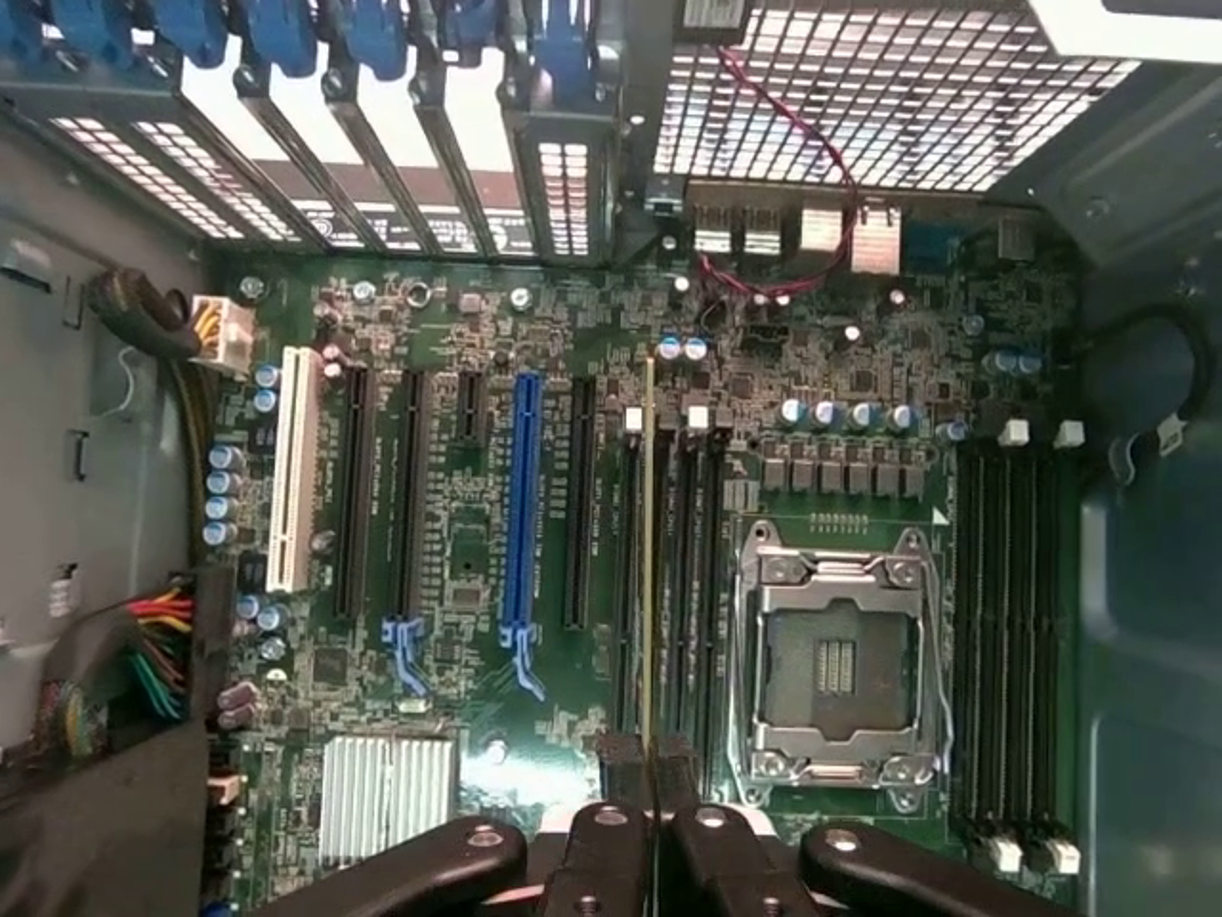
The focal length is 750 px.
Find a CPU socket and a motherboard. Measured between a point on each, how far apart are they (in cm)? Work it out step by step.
CPU socket: pixel (837, 702), depth ≈ 27.0 cm
Motherboard: pixel (541, 511), depth ≈ 27.5 cm
Difference across the image ≈ 12.7 cm
Depth difference = 27.5 - 27.0 = 0.5 cm
Total distance = √(difference across the image² + depth difference²) = √(12.7² + 0.5²) = 12.7 cm
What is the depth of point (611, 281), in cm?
28.2
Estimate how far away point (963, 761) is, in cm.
26.9
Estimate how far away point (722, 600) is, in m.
0.273
